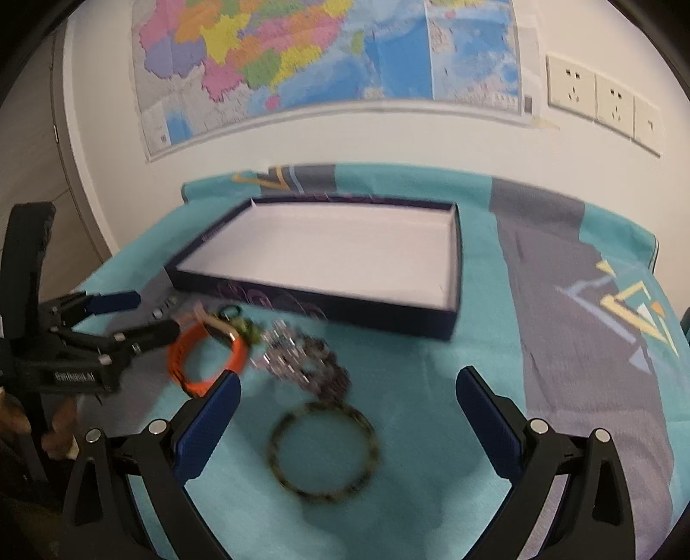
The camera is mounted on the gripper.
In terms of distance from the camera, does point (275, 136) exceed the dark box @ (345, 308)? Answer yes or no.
Yes
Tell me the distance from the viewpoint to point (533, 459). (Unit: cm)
About 4.8cm
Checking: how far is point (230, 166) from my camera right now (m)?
About 0.491m
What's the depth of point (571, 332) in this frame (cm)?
About 16.0cm
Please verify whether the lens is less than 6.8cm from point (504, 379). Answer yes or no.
No
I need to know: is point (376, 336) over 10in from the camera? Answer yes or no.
No
